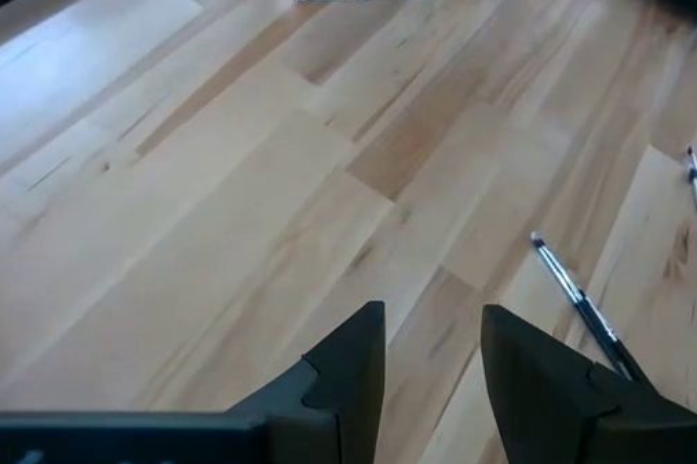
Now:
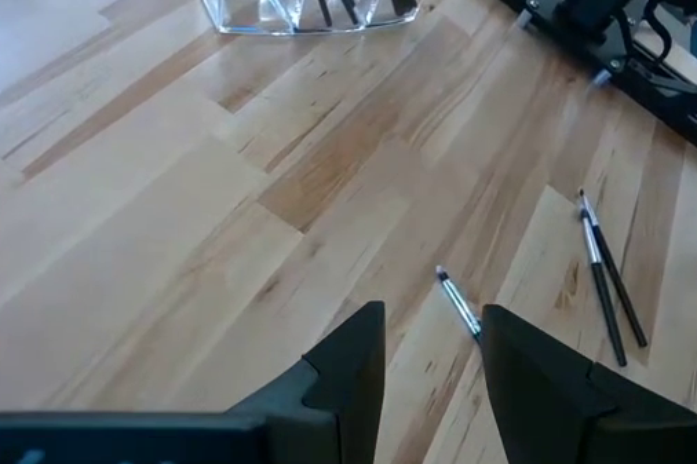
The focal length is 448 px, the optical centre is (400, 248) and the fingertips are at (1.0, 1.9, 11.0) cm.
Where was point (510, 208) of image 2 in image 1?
[608, 171]
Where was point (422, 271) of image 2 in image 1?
[516, 238]
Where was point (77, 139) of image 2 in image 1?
[181, 118]
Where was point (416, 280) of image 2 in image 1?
[510, 246]
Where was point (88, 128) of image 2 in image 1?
[189, 107]
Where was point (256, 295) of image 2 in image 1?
[352, 262]
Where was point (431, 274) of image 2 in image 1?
[526, 241]
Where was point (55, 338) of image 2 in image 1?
[170, 304]
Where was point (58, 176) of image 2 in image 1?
[165, 154]
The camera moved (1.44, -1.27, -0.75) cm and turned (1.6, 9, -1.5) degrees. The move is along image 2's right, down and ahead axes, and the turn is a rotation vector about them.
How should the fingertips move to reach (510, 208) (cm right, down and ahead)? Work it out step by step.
In image 1: (608, 171)
Lens distortion: small, but the parallax is too slight for a reliable depth
Depth ≈ 36.2 cm
Right of the camera = (x − centre x) × depth / focal length = (510 − 400) × 36.2 / 448 = 8.9 cm
Down from the camera = (y − centre y) × depth / focal length = (208 − 248) × 36.2 / 448 = -3.2 cm
From the fingertips = (right, down, depth) − fingertips = (8.9, -3.2, 36.2) − (1.0, 1.9, 11.0) = (7.9, -5.1, 25.2) cm
Between the fingers? no
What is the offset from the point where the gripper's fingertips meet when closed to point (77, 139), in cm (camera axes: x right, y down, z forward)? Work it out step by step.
In image 1: (181, 118)
Lens distortion: small
Corrected for the turn = (181, 118) rotated by (-1.6, -9, 1.5) degrees = (92, 113)
Parallax in y = 113 − 139 = -26 px
Pixels from centre = 113 − 248 = -135 px
Depth = (focal length × move down − pixels from centre × move ahead) / parallax = (448 × (-1.27) − (-135) × (-0.75)) / (-26) = (-568.96 − 101.25) / (-26) = -670.21 / (-26) = 25.8 cm
Right of the camera ≈ -18.9 cm
Down from the camera ≈ -6.4 cm
From the fingertips = (right, down, depth) − fingertips = (-18.9, -6.4, 25.8) − (1.0, 1.9, 11.0) = (-19.9, -8.3, 14.8) cm
Between the fingers? no
